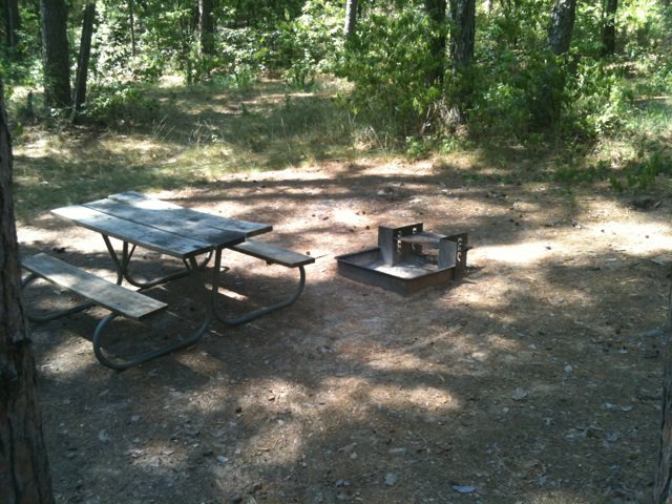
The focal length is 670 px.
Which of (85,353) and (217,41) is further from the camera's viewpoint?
(217,41)

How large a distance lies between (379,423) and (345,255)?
2.37 meters

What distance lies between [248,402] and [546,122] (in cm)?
632

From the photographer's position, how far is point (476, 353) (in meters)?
4.29

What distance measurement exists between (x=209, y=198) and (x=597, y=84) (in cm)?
486

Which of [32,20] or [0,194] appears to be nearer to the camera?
[0,194]

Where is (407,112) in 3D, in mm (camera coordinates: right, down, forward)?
(983, -1902, 9156)

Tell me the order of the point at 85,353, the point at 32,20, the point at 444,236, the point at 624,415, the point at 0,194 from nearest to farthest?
the point at 0,194 < the point at 624,415 < the point at 85,353 < the point at 444,236 < the point at 32,20

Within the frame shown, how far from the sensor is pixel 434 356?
429 cm

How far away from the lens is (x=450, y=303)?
16.6 feet

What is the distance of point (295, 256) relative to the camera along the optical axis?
16.3 feet

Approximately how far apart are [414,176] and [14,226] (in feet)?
21.6

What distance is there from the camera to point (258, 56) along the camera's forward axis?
16.0m

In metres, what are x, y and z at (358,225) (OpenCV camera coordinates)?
(0.24, -0.28, 6.98)

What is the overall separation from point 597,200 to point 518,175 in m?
1.23

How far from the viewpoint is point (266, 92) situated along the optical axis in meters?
13.8

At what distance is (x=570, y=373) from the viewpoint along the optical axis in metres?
3.99

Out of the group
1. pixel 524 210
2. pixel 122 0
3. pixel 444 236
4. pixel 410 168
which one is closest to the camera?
pixel 444 236

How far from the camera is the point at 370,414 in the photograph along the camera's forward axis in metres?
3.71

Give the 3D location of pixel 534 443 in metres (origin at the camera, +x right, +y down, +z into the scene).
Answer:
(1.00, 0.96, 3.35)

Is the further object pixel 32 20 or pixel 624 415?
pixel 32 20

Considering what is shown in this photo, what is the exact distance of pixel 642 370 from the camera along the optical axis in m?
3.98

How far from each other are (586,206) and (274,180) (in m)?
3.77
